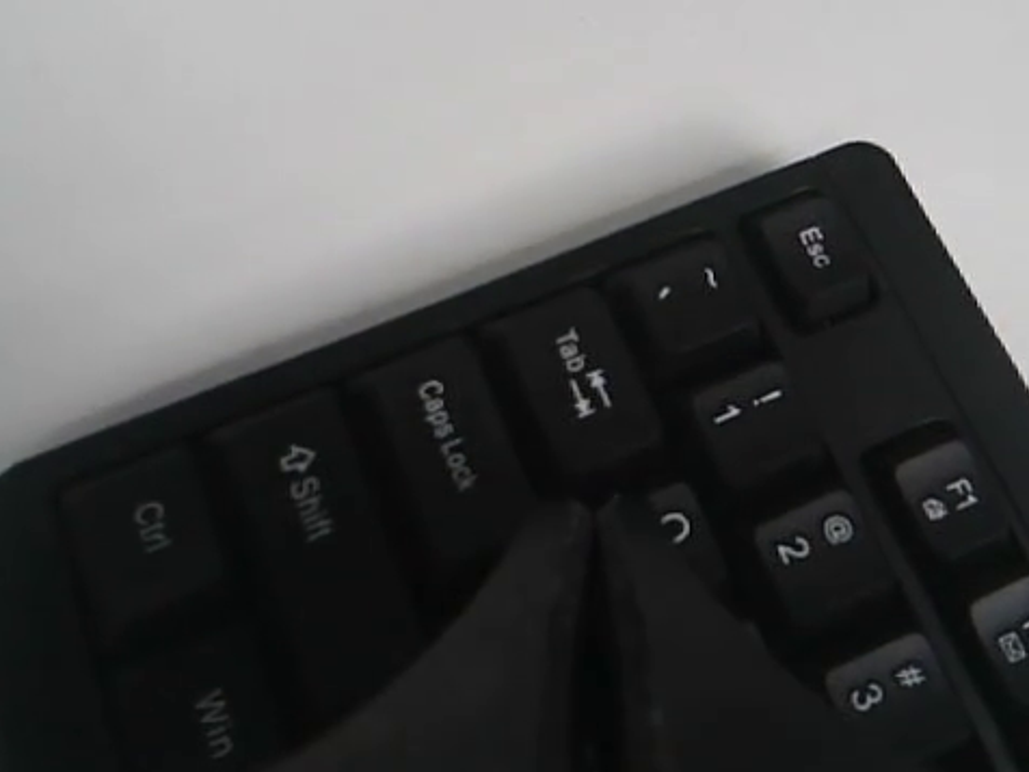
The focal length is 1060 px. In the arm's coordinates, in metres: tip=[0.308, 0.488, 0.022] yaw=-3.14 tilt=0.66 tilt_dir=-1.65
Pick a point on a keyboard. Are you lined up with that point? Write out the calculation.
Keyboard: pixel (774, 364)
Where the gripper would land if it went straight down: (569, 639)
Error right in the picture ≈ 0.025 m
Error up in the picture ≈ 0.036 m
Picture right, in the arm's axes = (cos(yaw), sin(yaw)) = (cos(-3.14), sin(-3.14)) = (-1.000, -0.002)
Picture up, in the arm's axes = (-sin(yaw), cos(yaw)) = (0.002, -1.000)
Move = error right × picture right + error up × picture up = 0.025 × (-1.000, -0.002) + 0.036 × (0.002, -1.000) = (-0.025, -0.036) m
Target = tip + move = (0.308, 0.488) + (-0.025, -0.036) = (0.283, 0.452) m
Distance to move = √((-0.025)² + (-0.036)²) = 0.044 m
Lined up (within 0.02 m)? 0.044 ≥ 0.02, so no
